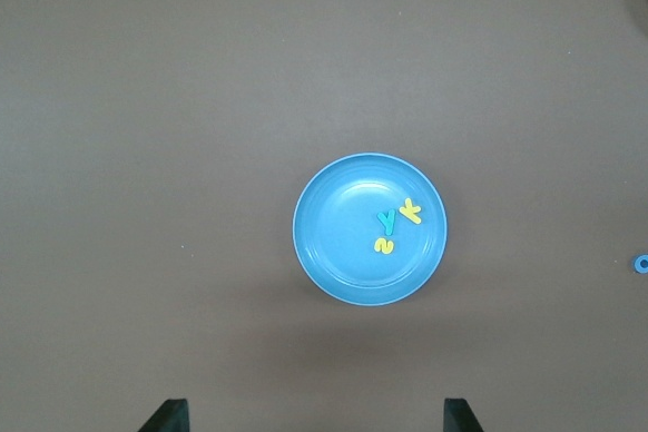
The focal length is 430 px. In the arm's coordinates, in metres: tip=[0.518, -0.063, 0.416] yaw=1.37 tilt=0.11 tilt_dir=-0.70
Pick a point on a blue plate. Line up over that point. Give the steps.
Blue plate: at (362, 246)
Going straight down, the gripper lands at: (355, 233)
Gap right in the picture ≈ 0.010 m
Gap up in the picture ≈ -0.017 m
Picture right, in the arm's axes = (cos(yaw), sin(yaw)) = (cos(1.37), sin(1.37)) = (0.199, 0.980)
Picture up, in the arm's axes = (-sin(yaw), cos(yaw)) = (-0.980, 0.199)
Move = gap right × picture right + gap up × picture up = 0.010 × (0.199, 0.980) + (-0.017) × (-0.980, 0.199) = (0.019, 0.006) m
Target = tip + move = (0.518, -0.063) + (0.019, 0.006) = (0.537, -0.057) m
Distance to move = √(0.019² + 0.006²) = 0.01992 m
Lined up to begin with (within 0.02 m)? 0.01992 < 0.02, so yes
